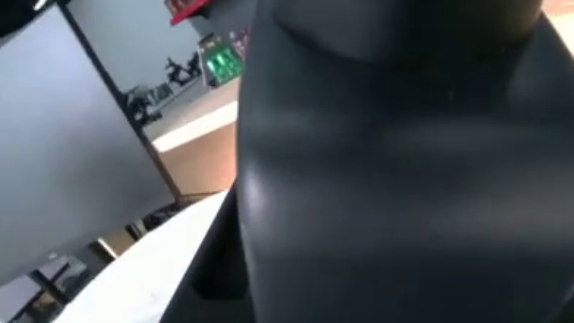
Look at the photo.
> If I'm looking through this camera, how far away is the black bottle at pixel <415, 160>? A rough figure will do. Answer in a sentence.
It's 48 mm away.
> Report the point-to-point distance between the black bottle at pixel <415, 160> and the point at <92, 149>. A rough figure will do. Tell me briefly.
Roughly 639 mm.
> Range to the point at <135, 199>? A rough figure will do. Tell me briefly.
Approximately 640 mm.
> Estimate how far the point at <110, 155> lies from the point at <114, 174> in the physical scene. A rough figure will do. Tell me briefly.
~26 mm
> In this picture, how far from the camera is the point at <53, 141>? A rough figure will do. Tell me briefly.
649 mm or so.
